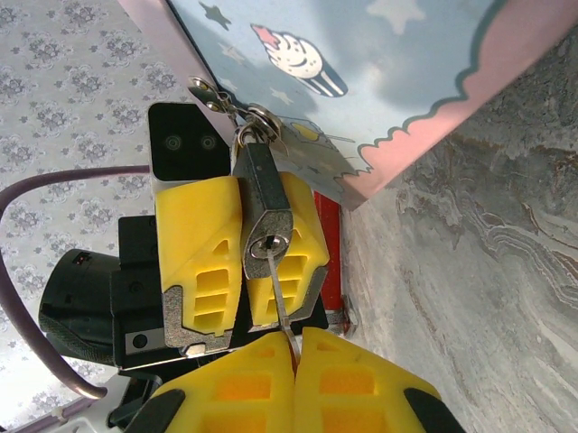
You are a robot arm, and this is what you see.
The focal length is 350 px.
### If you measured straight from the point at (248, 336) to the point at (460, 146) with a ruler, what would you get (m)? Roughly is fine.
Close to 0.16 m.

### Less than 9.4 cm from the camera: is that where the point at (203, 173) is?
no

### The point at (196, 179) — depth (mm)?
It's about 187 mm away.

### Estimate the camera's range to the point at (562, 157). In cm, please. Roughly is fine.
Around 13 cm.

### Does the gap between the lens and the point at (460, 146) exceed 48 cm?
no

